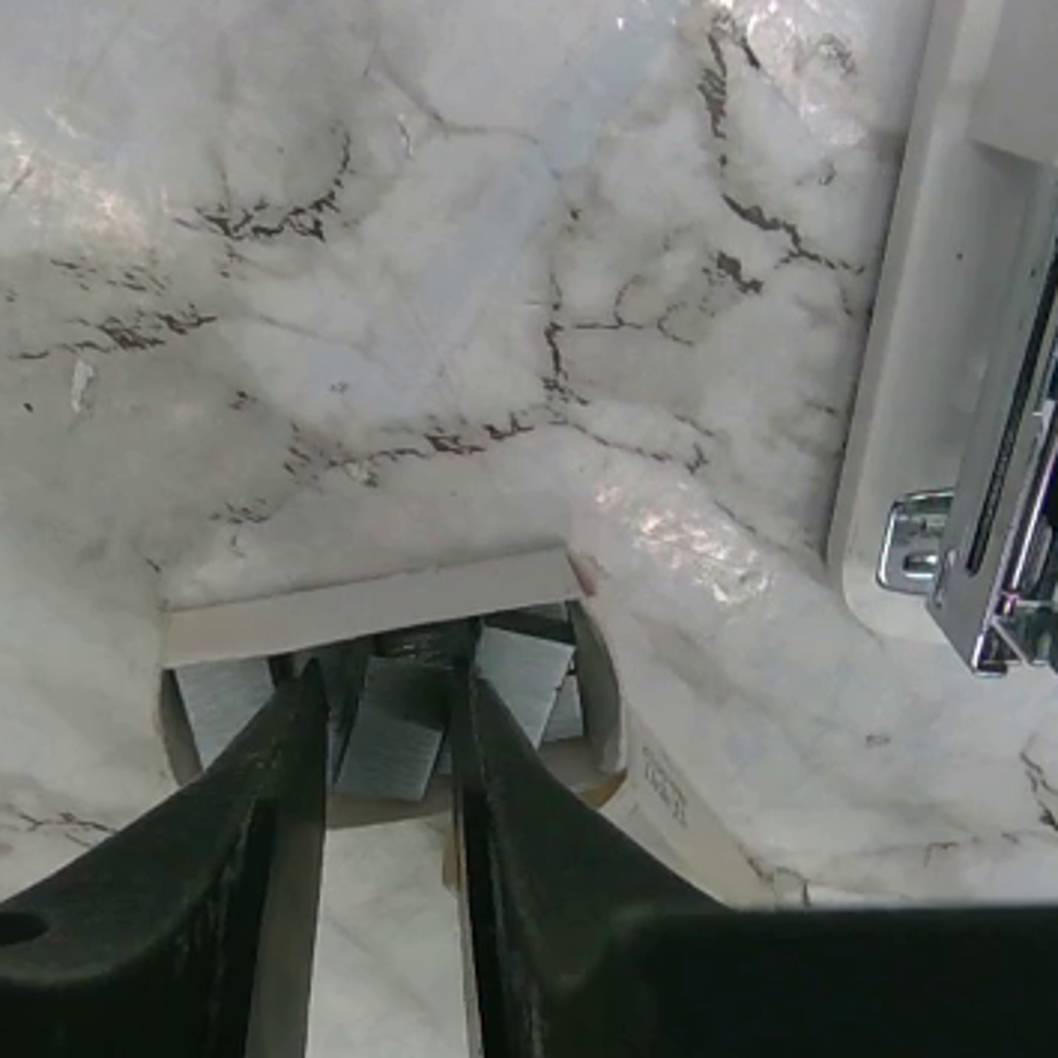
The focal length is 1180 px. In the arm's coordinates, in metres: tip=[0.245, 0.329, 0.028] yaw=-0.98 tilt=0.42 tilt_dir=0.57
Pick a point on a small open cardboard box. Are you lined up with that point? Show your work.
Small open cardboard box: at (369, 611)
Going straight down, the gripper lands at: (388, 688)
Error right in the image ≈ -0.002 m
Error up in the image ≈ 0.008 m
Image right, in the arm's axes = (cos(yaw), sin(yaw)) = (cos(-0.98), sin(-0.98)) = (0.557, -0.830)
Image up, in the arm's axes = (-sin(yaw), cos(yaw)) = (0.830, 0.557)
Move = error right · image right + error up · image up = -0.002 · (0.557, -0.830) + 0.008 · (0.830, 0.557) = (0.006, 0.006) m
Target = tip + move = (0.245, 0.329) + (0.006, 0.006) = (0.251, 0.335) m
Length of the move = √(0.006² + 0.006²) = 0.008 m
Lined up (within 0.02 m)? 0.008 < 0.02, so yes
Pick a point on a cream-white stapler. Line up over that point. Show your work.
Cream-white stapler: at (1026, 276)
Going straight down, the gripper lands at: (388, 688)
Error right in the image ≈ 0.065 m
Error up in the image ≈ 0.056 m
Image right, in the arm's axes = (cos(yaw), sin(yaw)) = (cos(-0.98), sin(-0.98)) = (0.557, -0.830)
Image up, in the arm's axes = (-sin(yaw), cos(yaw)) = (0.830, 0.557)
Move = error right · image right + error up · image up = 0.065 · (0.557, -0.830) + 0.056 · (0.830, 0.557) = (0.083, -0.023) m
Target = tip + move = (0.245, 0.329) + (0.083, -0.023) = (0.328, 0.306) m
Length of the move = √(0.083² + (-0.023)²) = 0.086 m
Lined up to begin with (within 0.02 m)? 0.086 ≥ 0.02, so no
